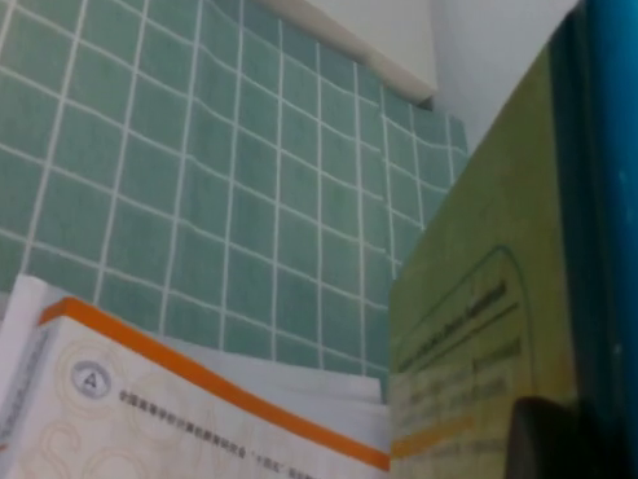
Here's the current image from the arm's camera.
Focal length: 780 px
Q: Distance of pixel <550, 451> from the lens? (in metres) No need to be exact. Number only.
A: 0.09
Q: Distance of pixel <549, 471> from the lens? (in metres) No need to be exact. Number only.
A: 0.09
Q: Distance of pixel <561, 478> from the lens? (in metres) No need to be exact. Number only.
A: 0.09
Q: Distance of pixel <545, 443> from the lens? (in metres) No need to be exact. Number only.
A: 0.10
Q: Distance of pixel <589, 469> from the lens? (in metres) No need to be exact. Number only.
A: 0.09
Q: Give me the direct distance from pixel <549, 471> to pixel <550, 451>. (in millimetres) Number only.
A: 5
